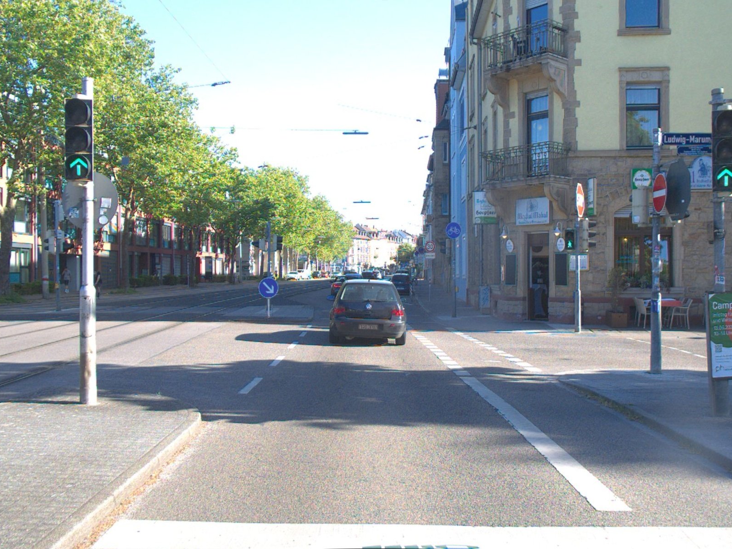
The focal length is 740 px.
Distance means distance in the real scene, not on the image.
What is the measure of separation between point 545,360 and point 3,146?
3689 centimetres

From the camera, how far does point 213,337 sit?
17.2m

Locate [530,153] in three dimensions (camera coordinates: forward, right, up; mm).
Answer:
(24306, 5460, 3806)

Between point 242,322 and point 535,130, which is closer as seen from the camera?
point 242,322

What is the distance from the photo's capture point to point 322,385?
33.4ft

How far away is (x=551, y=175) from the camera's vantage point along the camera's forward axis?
2307cm

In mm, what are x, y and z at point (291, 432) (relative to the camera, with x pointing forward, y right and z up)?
(7169, -716, -1454)

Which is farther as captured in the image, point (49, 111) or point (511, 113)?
point (49, 111)

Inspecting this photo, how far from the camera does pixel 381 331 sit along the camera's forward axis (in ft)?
50.4

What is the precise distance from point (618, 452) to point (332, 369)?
614 centimetres

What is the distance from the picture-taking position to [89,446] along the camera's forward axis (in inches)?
236

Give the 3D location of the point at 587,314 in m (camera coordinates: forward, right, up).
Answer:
(22.65, 6.83, -1.16)

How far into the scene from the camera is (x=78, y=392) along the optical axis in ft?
28.6

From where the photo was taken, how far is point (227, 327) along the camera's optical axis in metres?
20.3

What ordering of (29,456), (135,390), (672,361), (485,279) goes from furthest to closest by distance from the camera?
(485,279)
(672,361)
(135,390)
(29,456)

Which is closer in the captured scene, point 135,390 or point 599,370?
point 135,390

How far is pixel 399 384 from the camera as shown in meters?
10.5

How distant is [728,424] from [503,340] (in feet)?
35.1

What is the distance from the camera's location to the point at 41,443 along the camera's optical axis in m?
6.15

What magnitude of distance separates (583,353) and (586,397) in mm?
5569

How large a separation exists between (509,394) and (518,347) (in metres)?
6.55

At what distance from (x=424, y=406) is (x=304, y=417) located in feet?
5.34

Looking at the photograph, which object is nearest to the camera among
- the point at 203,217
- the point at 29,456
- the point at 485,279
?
the point at 29,456
